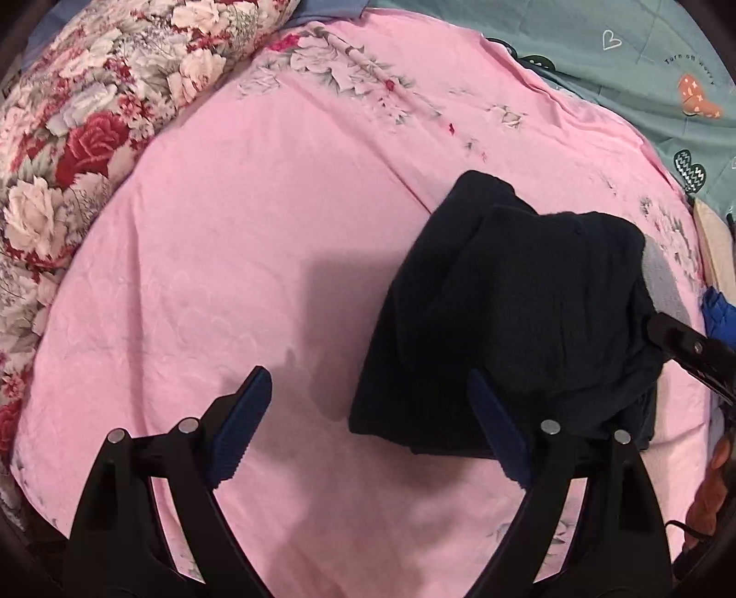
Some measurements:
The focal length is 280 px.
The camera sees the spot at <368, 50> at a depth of 285 millimeters.
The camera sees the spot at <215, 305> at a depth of 160 millimeters.
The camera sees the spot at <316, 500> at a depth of 121 millimeters.
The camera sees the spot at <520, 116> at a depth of 265 millimeters.
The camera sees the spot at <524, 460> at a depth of 60 millimeters.
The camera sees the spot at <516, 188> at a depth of 224 millimeters.
